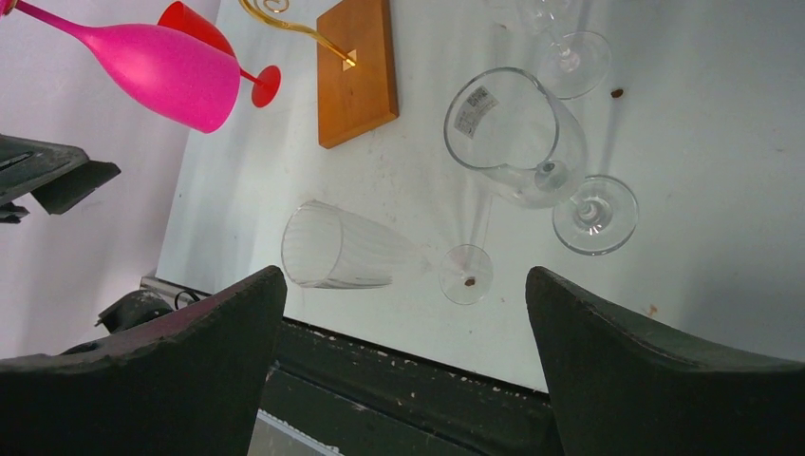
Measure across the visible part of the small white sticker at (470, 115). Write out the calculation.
Real size ≈ 2.2 cm
Edges: (460, 130), (488, 92)
Size in pixels = √((488 − 460)² + (130 − 92)²) = 47 px
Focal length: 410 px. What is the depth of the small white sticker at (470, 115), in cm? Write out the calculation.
Depth = focal length × real size / size in pixels = 410 × 2.2 / 47 = 19.2 cm
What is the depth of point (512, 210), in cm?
39.4
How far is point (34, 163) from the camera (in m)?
0.34
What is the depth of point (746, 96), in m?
0.30
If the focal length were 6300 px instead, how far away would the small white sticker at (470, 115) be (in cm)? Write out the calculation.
Depth = focal length × real size / size in pixels = 6300 × 2.2 / 47 = 294.9 cm
